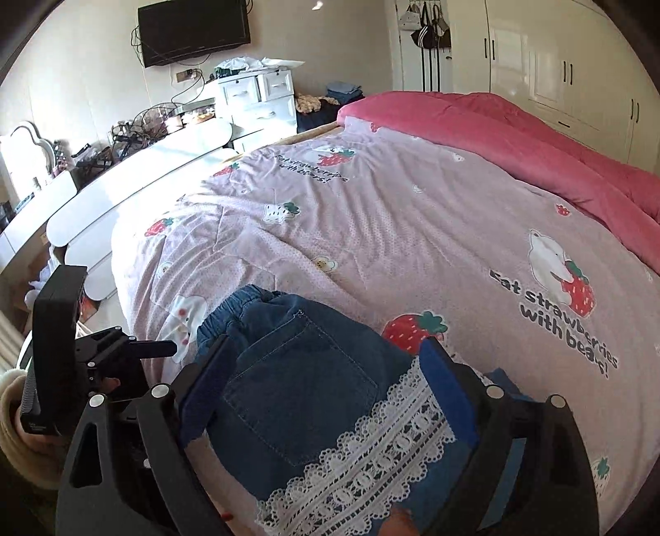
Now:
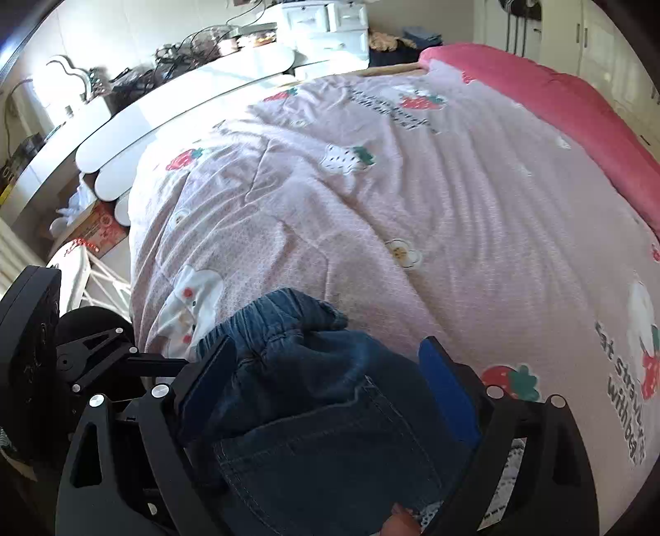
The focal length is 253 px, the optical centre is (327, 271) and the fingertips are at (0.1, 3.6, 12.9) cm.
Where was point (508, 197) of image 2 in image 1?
[401, 211]
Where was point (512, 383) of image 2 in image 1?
[419, 323]
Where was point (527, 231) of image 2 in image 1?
[416, 230]
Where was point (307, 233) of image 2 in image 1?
[259, 263]
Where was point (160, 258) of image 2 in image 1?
[154, 297]
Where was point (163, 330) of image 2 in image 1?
[166, 338]
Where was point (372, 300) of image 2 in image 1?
[306, 293]
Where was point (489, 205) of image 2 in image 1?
[384, 221]
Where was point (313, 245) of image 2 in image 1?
[264, 269]
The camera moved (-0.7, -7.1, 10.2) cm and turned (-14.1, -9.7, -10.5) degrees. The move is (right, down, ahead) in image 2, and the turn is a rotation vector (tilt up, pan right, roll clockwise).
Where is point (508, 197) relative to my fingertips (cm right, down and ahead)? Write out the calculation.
Same point in image 1: (401, 211)
Lens distortion: too large to triangulate
Estimated depth ≈ 23.4 cm
Right of the camera ≈ 21.5 cm
Down from the camera ≈ -8.8 cm
From the fingertips = (right, down, depth) − fingertips = (21.5, -8.8, 23.4) − (0.1, 3.6, 12.9) = (21.4, -12.4, 10.5) cm
If I closed now, would that point be between the fingertips? no
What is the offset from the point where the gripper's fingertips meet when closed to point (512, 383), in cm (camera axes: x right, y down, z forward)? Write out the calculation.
Same point in image 1: (419, 323)
Lens distortion: too large to triangulate
Estimated depth ≈ 14.2 cm
Right of the camera ≈ 14.2 cm
Down from the camera ≈ 8.6 cm
From the fingertips = (right, down, depth) − fingertips = (14.2, 8.6, 14.2) − (0.1, 3.6, 12.9) = (14.1, 5.0, 1.3) cm
If I closed now, would that point be between the fingertips? no
